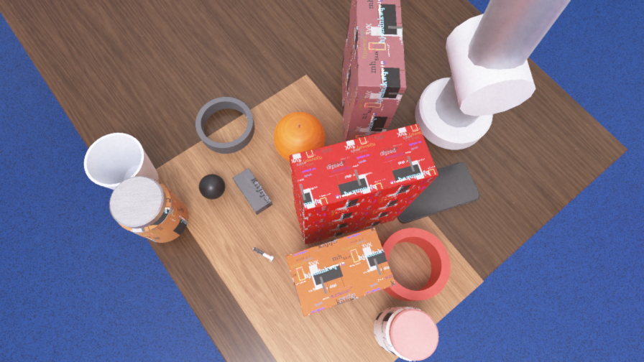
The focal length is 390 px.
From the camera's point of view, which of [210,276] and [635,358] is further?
[635,358]

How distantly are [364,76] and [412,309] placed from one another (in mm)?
285

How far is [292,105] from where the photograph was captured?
0.675 meters

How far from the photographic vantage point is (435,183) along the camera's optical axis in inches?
24.82

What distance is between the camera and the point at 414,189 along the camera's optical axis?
0.441 meters

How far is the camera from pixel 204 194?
1.925ft

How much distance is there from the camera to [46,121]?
1436mm

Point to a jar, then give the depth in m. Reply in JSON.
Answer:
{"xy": [149, 209], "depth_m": 0.495}

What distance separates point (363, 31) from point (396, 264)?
341 mm

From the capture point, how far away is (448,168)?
640 millimetres

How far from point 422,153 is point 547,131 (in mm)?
395

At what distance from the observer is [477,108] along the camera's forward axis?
1.780 feet

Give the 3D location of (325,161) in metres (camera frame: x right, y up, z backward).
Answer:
(0.004, 0.020, -0.407)

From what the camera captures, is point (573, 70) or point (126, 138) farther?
point (573, 70)

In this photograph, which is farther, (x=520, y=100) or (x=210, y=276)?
(x=210, y=276)

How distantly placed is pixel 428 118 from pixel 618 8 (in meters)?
1.707

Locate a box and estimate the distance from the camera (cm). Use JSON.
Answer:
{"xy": [252, 191], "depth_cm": 60.0}

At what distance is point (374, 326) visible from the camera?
0.557 metres

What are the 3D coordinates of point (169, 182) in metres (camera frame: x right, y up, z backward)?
(-0.244, -0.003, -0.622)
